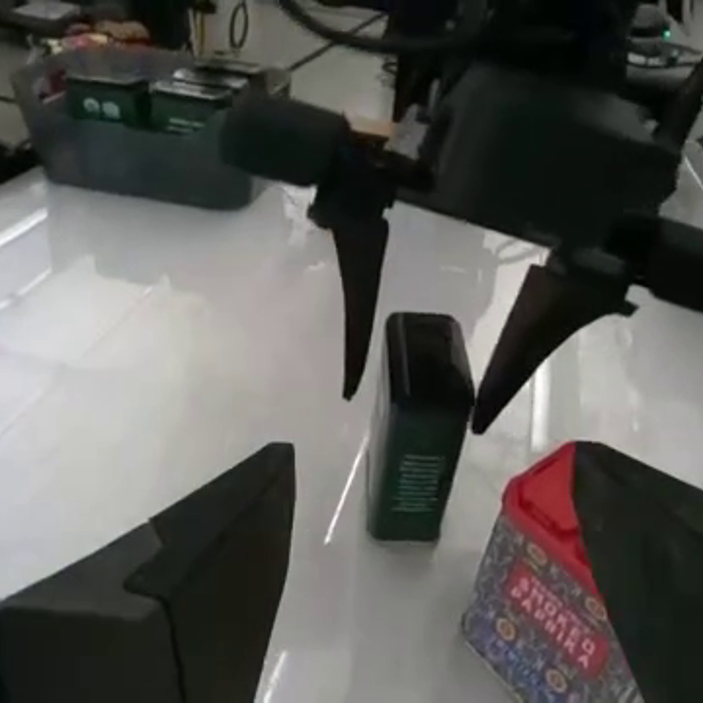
To push the red-lidded paprika tin at x=549, y=573 off the farther of the photo's left and right edges, which side of it do I poke, left or right? Right
Which way, right or left, should the red-lidded paprika tin at x=549, y=573 be pushed, as seen from the camera, to bring it to the middle of the picture? Left
